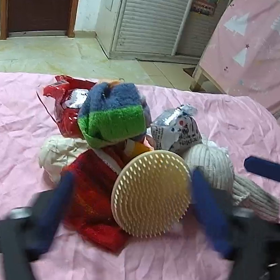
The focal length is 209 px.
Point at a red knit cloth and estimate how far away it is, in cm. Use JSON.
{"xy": [92, 194], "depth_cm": 15.3}
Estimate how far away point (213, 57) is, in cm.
162.5
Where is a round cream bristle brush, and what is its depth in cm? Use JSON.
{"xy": [152, 194], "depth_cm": 13.3}
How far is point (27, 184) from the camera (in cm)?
16.5
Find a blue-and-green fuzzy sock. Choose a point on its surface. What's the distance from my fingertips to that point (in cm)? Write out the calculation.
Where the fingertips would meet: pixel (130, 174), depth ~ 13.1 cm
Blue-and-green fuzzy sock: pixel (113, 119), depth ~ 14.7 cm
Ahead = object depth - fingertip depth = 14.7 - 13.1 = 1.6 cm
Right of the fingertips ~ -1.2 cm
Down from the fingertips ~ -3.5 cm
Distance = sqrt(ahead**2 + right**2 + down**2) = sqrt(1.6**2 + (-1.2)**2 + (-3.5)**2) = 4.0 cm
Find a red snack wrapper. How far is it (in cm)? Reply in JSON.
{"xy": [67, 105], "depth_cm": 18.7}
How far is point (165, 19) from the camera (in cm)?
194.5
